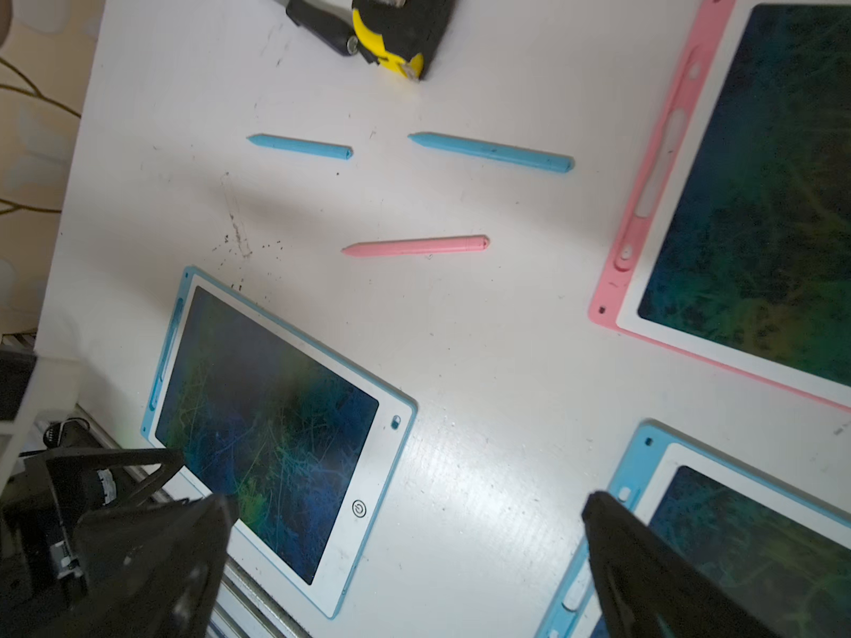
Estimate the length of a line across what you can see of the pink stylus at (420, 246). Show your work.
Actual size ≈ 11.9 cm
Edge pixels: (342, 252), (489, 242)
Size in pixels = √((489 - 342)² + (252 - 242)²) = 147 px
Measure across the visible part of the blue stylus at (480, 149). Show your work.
Actual size ≈ 12.0 cm
Edge pixels: (408, 136), (573, 166)
Size in pixels = √((573 - 408)² + (166 - 136)²) = 168 px
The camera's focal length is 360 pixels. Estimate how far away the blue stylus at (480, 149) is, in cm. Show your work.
Distance = focal length × actual size / size in pixels = 360 × 12.0 / 168 = 25.7 cm
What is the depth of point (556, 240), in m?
0.235
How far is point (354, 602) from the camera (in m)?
0.292
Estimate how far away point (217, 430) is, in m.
0.358
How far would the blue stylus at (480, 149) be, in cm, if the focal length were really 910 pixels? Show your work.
Distance = focal length × actual size / size in pixels = 910 × 12.0 / 168 = 65.0 cm
